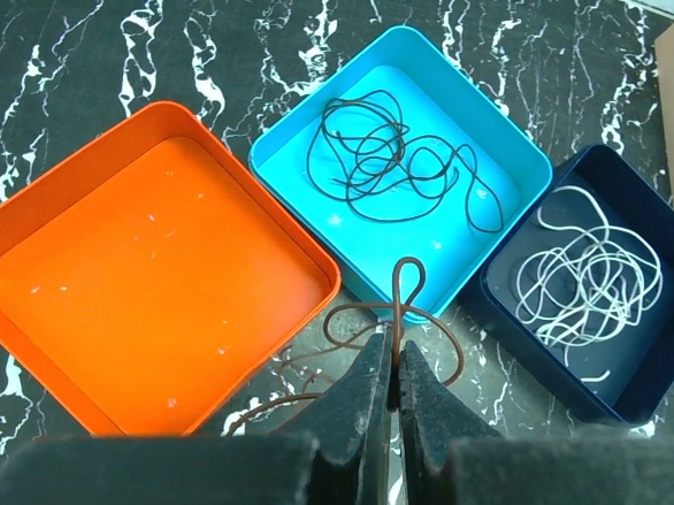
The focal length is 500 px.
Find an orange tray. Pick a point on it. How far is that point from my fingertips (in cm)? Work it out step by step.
Where the fingertips would meet: pixel (393, 340), depth ≈ 14.9 cm
Orange tray: pixel (140, 275), depth ≈ 36.8 cm
Ahead = object depth - fingertip depth = 36.8 - 14.9 = 21.9 cm
Right of the fingertips ≈ -19.2 cm
Down from the fingertips ≈ -2.2 cm
Total distance = sqrt(ahead^2 + right^2 + down^2) = sqrt(21.9^2 + (-19.2)^2 + (-2.2)^2) = 29.2 cm
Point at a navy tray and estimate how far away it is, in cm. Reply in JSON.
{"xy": [642, 357], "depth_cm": 46.4}
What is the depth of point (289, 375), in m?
0.385
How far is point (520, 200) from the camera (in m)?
0.460
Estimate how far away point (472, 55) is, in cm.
48.3
